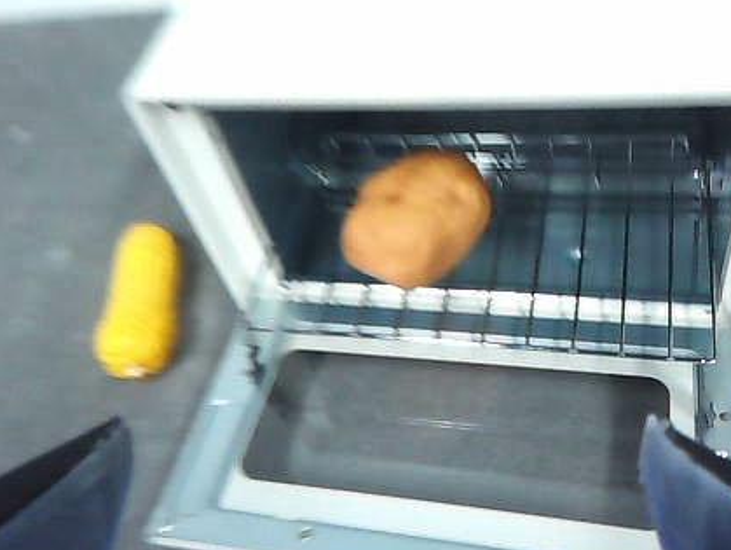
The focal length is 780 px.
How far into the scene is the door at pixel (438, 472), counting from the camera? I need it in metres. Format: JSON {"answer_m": 0.443}
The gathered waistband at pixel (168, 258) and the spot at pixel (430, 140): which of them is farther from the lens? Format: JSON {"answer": null}
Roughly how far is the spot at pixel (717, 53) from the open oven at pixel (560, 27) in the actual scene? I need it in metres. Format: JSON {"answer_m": 0.068}
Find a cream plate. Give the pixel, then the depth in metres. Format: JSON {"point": null, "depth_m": null}
